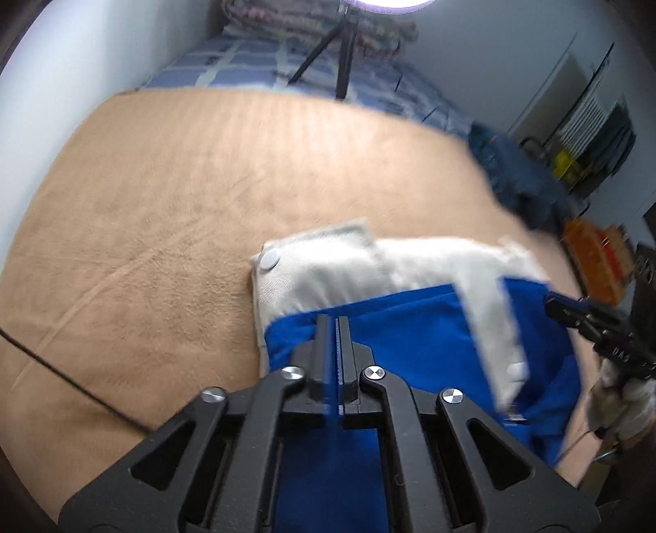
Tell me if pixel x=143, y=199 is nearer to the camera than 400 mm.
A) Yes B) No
A)
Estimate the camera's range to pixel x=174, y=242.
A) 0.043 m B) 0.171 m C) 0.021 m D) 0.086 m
B)
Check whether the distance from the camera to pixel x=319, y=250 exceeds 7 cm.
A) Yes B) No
A)
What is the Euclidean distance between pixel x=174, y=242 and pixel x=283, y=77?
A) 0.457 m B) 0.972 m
A)
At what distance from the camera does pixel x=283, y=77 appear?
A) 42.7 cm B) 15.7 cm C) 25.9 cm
A)
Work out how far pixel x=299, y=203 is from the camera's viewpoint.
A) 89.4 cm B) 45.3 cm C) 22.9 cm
C)
